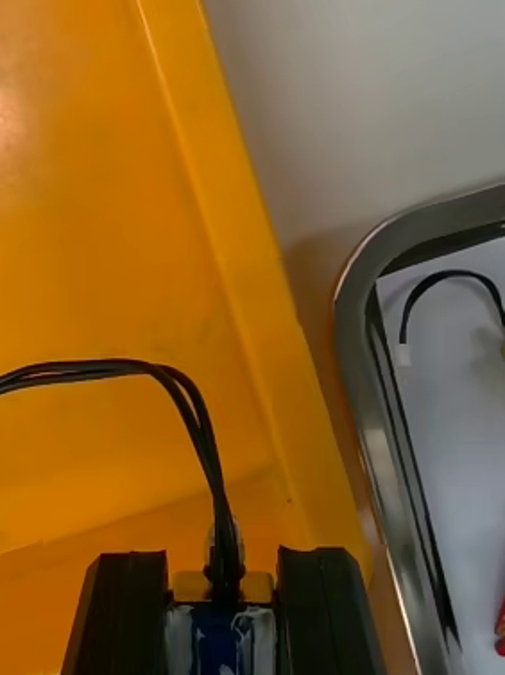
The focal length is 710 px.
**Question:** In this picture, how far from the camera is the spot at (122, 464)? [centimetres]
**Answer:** About 27.1 centimetres.

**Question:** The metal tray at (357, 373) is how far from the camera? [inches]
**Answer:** It's roughly 9.5 inches from the lens.

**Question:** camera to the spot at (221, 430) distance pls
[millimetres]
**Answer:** That's 271 millimetres.

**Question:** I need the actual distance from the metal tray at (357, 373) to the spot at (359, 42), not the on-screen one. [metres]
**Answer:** The distance is about 0.114 metres.

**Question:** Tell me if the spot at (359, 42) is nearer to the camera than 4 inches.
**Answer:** nope

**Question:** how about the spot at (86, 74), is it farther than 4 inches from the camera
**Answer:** yep

